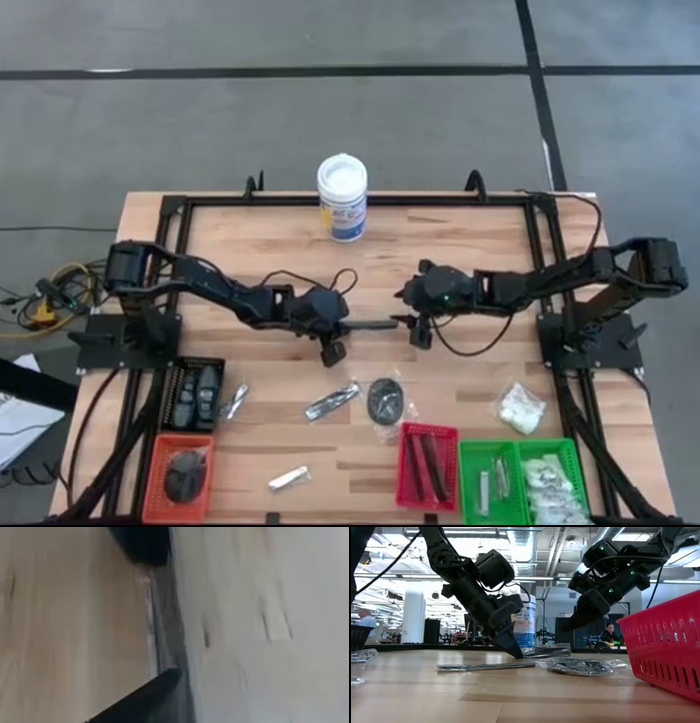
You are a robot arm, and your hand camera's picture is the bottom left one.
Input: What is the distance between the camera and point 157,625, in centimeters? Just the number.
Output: 19.2
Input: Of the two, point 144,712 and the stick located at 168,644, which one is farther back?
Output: stick located at 168,644
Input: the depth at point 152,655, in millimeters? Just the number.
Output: 185
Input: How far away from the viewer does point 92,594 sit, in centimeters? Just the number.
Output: 20.1
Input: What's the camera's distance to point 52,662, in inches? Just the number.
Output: 7.3
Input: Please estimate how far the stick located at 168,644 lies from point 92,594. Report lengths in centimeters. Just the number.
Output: 4.3
